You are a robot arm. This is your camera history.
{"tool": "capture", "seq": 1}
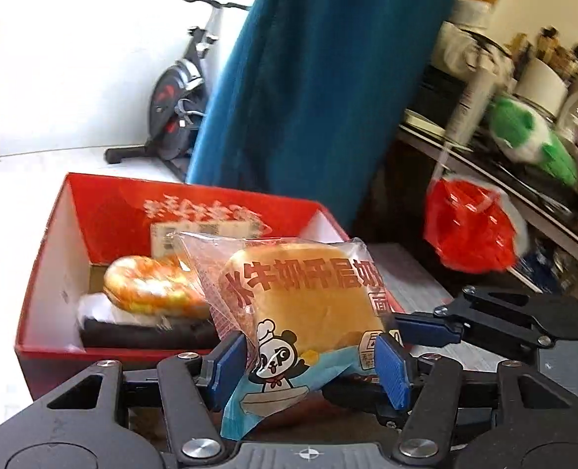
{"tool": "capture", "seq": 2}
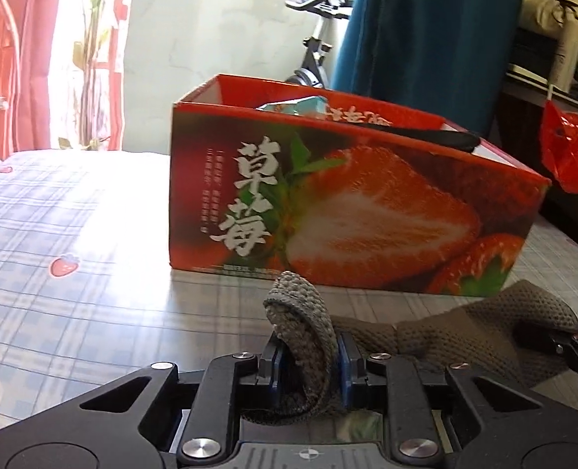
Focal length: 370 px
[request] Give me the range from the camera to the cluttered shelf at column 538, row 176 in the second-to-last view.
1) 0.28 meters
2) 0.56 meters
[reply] 2
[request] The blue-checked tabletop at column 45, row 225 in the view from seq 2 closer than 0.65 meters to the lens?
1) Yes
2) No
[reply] 1
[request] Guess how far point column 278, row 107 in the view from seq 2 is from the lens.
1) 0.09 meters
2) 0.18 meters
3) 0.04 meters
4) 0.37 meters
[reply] 4
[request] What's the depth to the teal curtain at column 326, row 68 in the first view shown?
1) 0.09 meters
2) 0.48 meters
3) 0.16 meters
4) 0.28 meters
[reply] 2
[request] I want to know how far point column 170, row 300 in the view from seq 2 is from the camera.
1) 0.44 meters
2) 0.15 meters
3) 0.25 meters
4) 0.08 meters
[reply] 3
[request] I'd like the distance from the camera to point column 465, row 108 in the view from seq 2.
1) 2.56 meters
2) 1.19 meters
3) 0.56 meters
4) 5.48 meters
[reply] 3
